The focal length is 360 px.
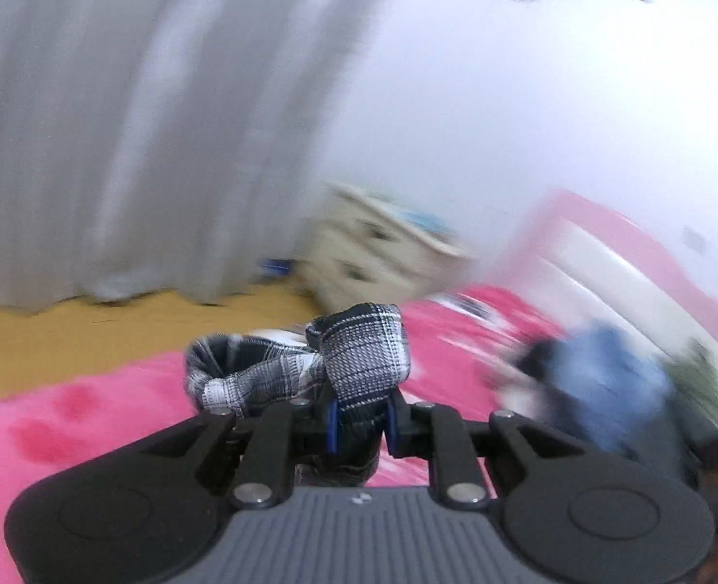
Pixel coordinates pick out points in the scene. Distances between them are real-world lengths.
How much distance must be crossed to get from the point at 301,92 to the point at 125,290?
932mm

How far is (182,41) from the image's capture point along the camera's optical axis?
2.506 feet

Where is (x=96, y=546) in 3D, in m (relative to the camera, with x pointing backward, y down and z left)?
(-0.037, 0.042, 0.044)

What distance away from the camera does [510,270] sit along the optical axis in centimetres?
137.8

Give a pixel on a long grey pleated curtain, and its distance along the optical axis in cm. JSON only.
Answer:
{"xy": [90, 140], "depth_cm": 73.3}

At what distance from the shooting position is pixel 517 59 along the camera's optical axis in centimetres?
124.8

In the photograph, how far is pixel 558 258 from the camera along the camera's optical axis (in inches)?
49.64

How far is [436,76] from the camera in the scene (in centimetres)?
143.9

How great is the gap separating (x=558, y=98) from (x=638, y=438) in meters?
1.36

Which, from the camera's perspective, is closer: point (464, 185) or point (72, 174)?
point (72, 174)

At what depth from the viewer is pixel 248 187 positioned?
1234 mm

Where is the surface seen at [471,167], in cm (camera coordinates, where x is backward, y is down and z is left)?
(-143.2, -53.1, -47.9)

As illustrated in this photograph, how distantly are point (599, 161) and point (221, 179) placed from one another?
1427mm

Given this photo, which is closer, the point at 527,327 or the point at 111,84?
the point at 111,84

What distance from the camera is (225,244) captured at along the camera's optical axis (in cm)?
125.4

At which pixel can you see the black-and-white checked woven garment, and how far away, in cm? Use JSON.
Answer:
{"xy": [357, 358], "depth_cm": 12.1}

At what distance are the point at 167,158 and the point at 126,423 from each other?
3.177 ft

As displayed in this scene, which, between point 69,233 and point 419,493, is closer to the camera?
point 419,493

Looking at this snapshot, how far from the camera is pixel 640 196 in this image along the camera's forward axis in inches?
41.60
